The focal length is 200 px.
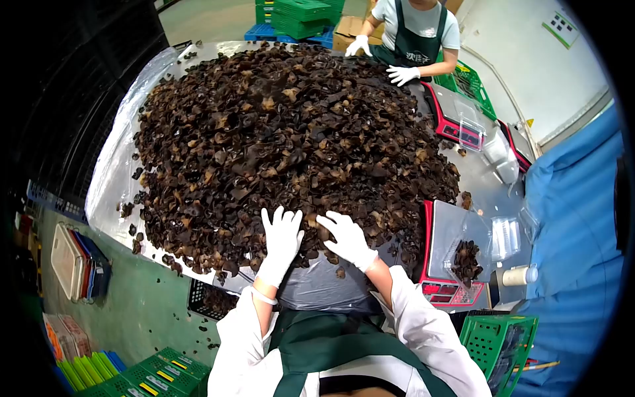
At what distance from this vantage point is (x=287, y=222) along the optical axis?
18.52 inches

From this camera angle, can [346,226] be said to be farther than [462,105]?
No

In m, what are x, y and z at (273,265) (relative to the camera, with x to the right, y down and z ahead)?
(-0.094, 0.131, 0.411)

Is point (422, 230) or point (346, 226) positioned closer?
point (346, 226)

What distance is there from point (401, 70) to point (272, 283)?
39.78 inches

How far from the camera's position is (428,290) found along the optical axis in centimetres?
48.4

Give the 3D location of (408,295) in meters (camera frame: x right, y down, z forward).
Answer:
(0.184, 0.188, 0.357)

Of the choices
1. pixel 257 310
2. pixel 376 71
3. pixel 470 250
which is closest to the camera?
pixel 257 310

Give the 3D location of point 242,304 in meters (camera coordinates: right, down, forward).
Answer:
(-0.154, 0.206, 0.357)

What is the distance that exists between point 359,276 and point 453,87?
1306 mm

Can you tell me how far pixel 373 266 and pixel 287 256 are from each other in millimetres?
191

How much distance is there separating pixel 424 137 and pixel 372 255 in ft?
1.679

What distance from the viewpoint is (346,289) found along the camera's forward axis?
51.8 cm

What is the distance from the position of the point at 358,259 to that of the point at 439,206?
0.292 m

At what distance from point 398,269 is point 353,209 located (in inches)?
8.34

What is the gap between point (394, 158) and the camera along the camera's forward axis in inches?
22.08

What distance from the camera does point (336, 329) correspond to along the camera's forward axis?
0.368 metres

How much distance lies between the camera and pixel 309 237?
0.524 metres

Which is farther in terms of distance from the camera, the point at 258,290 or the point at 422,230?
the point at 422,230

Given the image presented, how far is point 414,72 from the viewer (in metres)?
0.764

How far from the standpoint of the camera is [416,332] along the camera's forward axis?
0.292 metres

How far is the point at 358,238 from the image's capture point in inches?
18.86

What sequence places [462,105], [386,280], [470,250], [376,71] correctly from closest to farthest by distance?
[386,280], [470,250], [462,105], [376,71]
